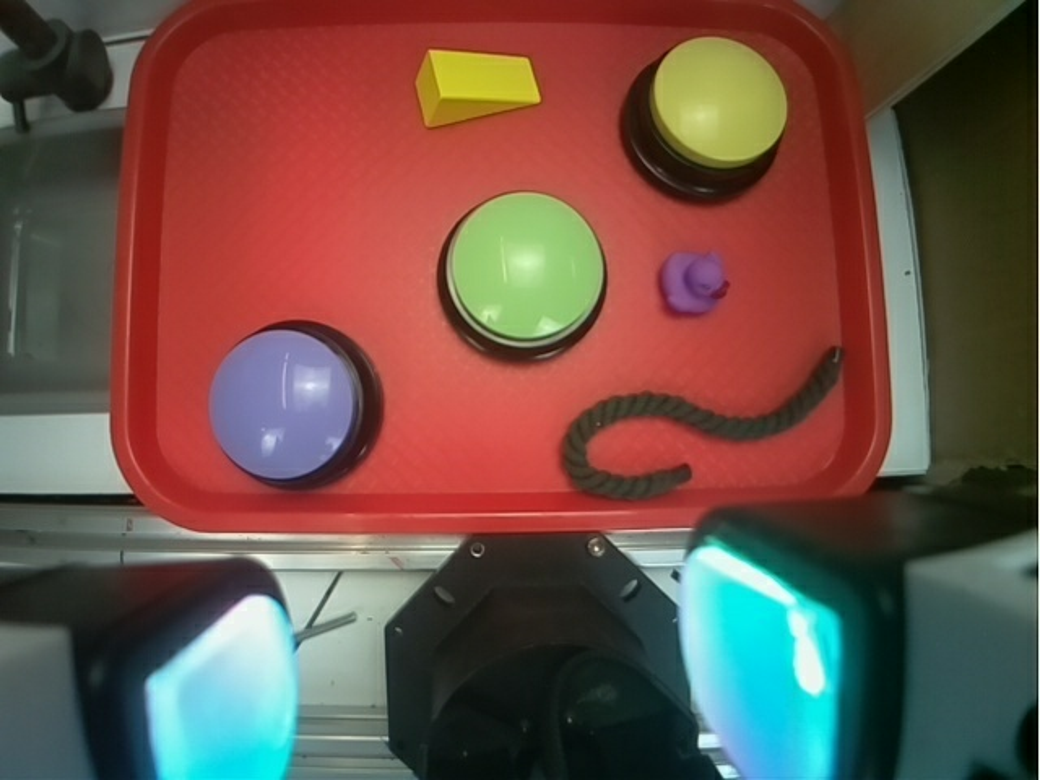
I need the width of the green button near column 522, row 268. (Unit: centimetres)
7.8cm
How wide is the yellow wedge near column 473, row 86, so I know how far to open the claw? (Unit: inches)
1.4in
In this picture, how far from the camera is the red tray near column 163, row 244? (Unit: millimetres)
282mm
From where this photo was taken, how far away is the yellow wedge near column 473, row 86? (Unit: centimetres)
27.8cm
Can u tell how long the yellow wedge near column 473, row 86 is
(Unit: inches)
2.5in
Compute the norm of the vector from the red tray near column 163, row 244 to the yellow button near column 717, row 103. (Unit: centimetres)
30.2cm
